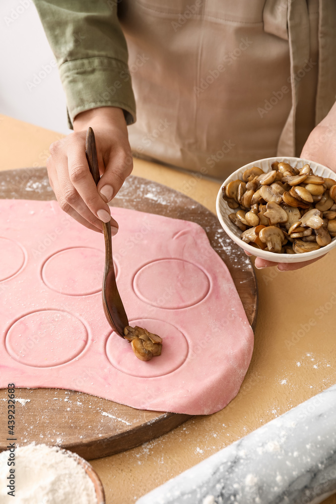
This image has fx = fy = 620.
The wooden spoon @ (109, 272), length end to end in mm? Answer in JSON. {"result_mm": 179}
depth of the wooden spoon @ (109, 272)
(in mm) Answer in JSON. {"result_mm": 529}
Quick one: depth of the pile of sliced mushrooms @ (143, 342) in mm? Answer in JSON. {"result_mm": 507}
